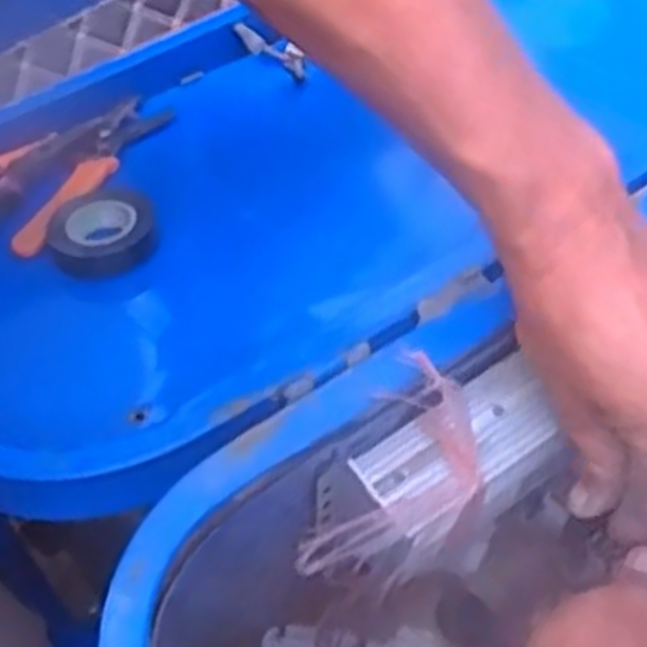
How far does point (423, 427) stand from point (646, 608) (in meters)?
0.11

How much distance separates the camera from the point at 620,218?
1.395 ft

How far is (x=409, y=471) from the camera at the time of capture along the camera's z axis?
0.47 meters

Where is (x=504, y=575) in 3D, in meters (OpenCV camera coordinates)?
(0.110, 0.157, 0.669)

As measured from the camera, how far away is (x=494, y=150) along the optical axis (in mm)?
408

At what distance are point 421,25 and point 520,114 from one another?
5.2 cm

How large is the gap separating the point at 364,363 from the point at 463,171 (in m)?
0.09

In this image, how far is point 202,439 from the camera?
42.2 centimetres

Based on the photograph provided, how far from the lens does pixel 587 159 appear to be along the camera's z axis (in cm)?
42.1

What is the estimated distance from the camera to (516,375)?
47.6 centimetres

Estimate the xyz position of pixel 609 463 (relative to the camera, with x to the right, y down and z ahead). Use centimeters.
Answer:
(11.7, 5.8, 45.1)

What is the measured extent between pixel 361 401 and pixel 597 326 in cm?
9.7

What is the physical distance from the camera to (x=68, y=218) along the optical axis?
0.55m

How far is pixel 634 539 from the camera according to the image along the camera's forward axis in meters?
0.47

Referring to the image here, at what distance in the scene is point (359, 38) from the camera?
15.78 inches

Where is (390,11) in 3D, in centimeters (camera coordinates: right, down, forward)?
(2.5, -12.1, 39.6)

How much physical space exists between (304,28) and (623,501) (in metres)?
0.24
